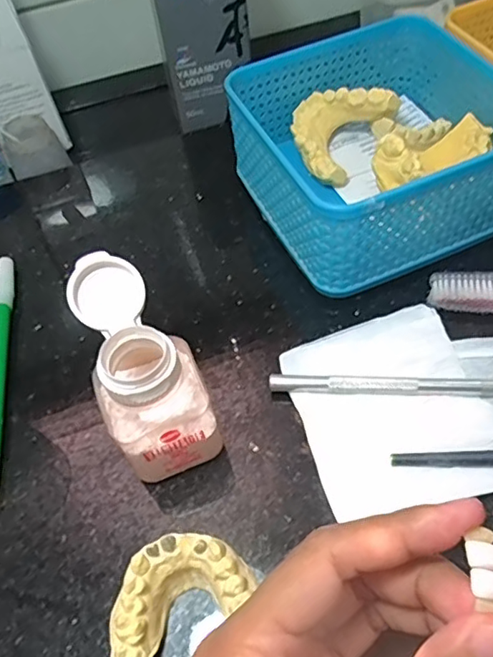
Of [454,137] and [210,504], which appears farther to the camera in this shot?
[454,137]

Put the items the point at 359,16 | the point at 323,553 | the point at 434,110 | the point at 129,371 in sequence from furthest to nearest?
the point at 359,16, the point at 434,110, the point at 129,371, the point at 323,553

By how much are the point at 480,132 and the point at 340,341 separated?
14.2 centimetres

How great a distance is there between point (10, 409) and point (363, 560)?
0.639 feet

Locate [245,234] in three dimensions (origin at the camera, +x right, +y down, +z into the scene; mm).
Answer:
(0, -54, 328)

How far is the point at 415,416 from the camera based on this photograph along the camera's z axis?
0.808 feet

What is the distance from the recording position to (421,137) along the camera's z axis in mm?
331

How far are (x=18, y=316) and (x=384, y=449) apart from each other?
204 millimetres

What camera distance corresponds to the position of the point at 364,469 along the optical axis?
23.5 centimetres

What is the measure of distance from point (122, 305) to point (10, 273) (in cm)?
13.4

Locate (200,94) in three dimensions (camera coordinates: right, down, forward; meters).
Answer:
(-0.030, -0.154, 0.378)

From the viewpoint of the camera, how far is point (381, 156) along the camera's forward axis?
0.974 feet

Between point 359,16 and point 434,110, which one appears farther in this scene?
point 359,16

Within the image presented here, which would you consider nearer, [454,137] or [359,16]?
[454,137]

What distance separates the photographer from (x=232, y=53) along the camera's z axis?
36.2 cm

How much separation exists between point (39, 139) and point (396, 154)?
23.4 centimetres

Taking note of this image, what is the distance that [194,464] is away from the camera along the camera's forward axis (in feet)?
0.790

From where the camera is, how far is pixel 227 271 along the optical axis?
12.28 inches

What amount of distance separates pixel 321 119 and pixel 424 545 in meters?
0.268

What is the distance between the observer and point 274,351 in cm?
27.9

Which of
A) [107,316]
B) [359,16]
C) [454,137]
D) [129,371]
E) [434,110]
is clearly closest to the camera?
[107,316]

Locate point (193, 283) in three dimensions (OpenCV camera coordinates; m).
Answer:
(-0.029, -0.024, 0.311)

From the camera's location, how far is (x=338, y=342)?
26.5 cm
